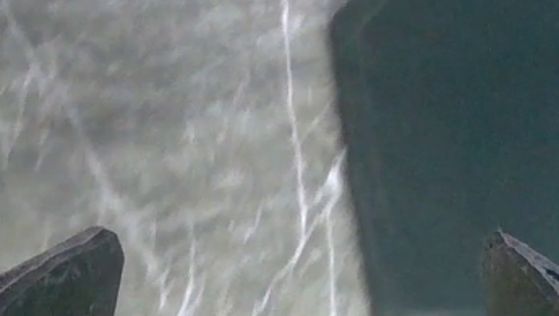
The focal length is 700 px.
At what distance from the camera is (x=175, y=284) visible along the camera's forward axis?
418mm

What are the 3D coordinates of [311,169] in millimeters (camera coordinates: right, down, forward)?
(23, 8, 479)

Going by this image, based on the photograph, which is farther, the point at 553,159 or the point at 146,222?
the point at 146,222

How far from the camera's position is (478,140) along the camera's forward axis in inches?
14.14

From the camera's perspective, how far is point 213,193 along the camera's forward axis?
44.3 cm

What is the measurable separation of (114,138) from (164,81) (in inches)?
1.99

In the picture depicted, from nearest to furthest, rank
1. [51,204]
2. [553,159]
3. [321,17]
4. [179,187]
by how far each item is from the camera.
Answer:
[553,159] < [51,204] < [179,187] < [321,17]

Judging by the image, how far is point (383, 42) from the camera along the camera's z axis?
0.445 m

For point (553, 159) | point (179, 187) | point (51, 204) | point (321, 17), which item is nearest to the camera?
point (553, 159)

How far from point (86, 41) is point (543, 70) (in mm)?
267

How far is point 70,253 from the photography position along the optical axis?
0.127 m

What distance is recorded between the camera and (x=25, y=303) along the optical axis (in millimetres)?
105

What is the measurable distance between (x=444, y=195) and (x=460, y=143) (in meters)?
0.032

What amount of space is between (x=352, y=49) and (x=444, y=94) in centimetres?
11.2

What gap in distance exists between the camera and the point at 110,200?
414 millimetres

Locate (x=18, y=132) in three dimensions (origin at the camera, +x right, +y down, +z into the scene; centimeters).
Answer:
(-14.5, -1.4, 40.0)

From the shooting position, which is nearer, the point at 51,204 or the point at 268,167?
the point at 51,204

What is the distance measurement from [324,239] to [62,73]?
196 mm

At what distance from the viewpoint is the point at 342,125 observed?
0.499 meters

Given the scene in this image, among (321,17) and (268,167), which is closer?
(268,167)

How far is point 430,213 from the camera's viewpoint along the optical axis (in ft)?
1.311

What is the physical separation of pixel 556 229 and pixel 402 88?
14.6 cm

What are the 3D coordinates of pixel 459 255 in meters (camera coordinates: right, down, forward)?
(0.098, 0.053, 0.374)
